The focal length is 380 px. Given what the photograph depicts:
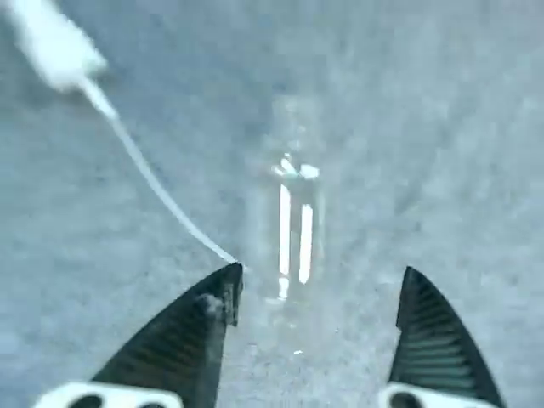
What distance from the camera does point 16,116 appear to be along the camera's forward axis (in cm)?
16.8

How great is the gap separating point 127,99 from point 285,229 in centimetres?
9.2

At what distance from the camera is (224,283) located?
0.112 m

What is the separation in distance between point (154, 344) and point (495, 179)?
0.539ft

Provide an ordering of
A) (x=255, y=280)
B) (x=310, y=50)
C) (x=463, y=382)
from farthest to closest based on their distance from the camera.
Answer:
(x=255, y=280)
(x=310, y=50)
(x=463, y=382)

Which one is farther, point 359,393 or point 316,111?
point 359,393

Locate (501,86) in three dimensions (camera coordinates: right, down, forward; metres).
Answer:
(0.094, -0.050, 0.164)

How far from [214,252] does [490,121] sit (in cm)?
14.2

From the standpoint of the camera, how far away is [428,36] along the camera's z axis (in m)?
0.156

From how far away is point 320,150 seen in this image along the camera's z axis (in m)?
0.174

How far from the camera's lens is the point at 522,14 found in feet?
0.502

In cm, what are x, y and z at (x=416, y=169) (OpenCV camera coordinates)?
(6.3, -1.6, 17.8)

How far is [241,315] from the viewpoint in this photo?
0.690 feet

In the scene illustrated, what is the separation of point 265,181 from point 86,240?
95mm

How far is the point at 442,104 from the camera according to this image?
0.166 metres

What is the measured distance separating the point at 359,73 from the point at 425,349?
11.4cm

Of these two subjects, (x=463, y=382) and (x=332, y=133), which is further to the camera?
(x=332, y=133)

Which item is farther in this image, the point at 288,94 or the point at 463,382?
the point at 288,94

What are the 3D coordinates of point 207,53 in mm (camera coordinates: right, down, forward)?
(-30, -62, 157)

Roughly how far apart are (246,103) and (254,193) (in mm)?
42

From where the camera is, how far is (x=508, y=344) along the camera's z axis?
217mm

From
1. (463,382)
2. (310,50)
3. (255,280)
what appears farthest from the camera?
(255,280)

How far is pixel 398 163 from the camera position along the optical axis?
0.176 meters
